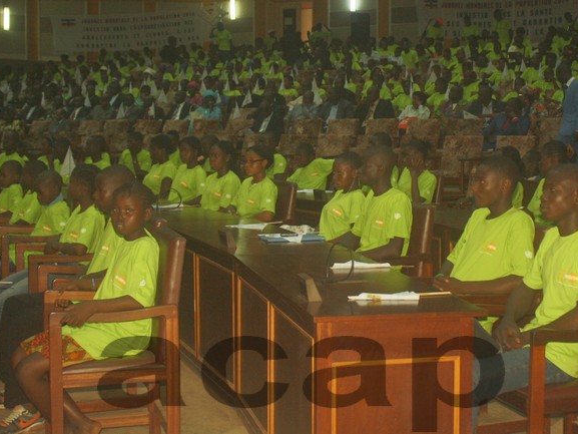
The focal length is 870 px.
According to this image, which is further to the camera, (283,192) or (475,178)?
(283,192)

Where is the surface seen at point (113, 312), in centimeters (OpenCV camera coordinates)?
(-69, 37, 341)

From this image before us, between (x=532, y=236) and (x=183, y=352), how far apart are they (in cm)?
238

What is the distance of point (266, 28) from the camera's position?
26117 mm

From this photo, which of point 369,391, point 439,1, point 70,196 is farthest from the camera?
point 439,1

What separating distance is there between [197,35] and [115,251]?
18.0m

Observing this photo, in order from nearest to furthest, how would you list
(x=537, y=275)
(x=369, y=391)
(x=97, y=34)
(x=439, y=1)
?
(x=369, y=391), (x=537, y=275), (x=439, y=1), (x=97, y=34)

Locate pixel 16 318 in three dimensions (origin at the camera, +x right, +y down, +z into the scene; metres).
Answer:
(-1.39, 0.52, 4.42)

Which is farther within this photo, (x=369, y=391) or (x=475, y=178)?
(x=475, y=178)

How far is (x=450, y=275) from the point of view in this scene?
4234mm

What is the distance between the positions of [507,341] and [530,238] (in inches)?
28.7

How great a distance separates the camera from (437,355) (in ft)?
9.58

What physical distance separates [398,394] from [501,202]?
56.9 inches

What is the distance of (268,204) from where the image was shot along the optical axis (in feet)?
21.2

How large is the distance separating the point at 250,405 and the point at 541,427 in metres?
1.38

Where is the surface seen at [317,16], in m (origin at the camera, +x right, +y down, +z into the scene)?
(0.80, -5.70, 24.90)

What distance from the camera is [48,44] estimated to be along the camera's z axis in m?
27.7

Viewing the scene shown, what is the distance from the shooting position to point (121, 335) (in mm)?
3664

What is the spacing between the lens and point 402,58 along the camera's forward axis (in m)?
17.0

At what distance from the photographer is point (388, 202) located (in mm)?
4979

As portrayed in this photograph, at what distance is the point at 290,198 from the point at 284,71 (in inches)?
430

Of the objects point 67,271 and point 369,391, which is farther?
point 67,271

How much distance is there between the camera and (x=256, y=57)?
19317 mm
